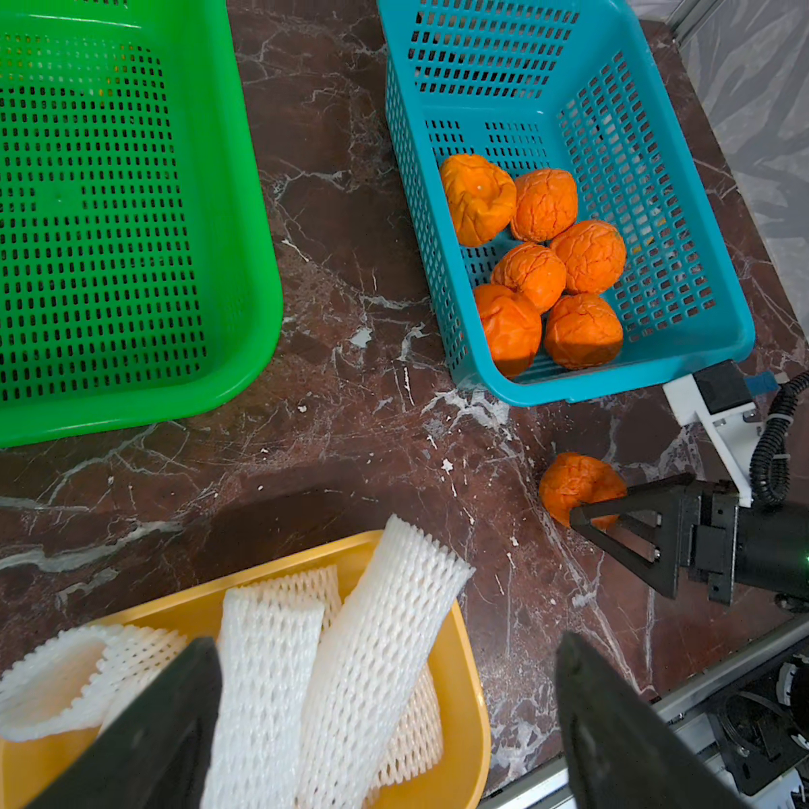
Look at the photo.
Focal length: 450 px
Q1. Does the small round orange at (530, 271) or the yellow tray sit farther from the camera?
A1. The small round orange.

Q2. Does the blue basket at (530, 85) or the green basket at (8, 259) sit farther from the camera?
A2. The blue basket.

Q3. To grasp the small round orange at (530, 271), what opening width is needed?
A3. 2.2 inches.

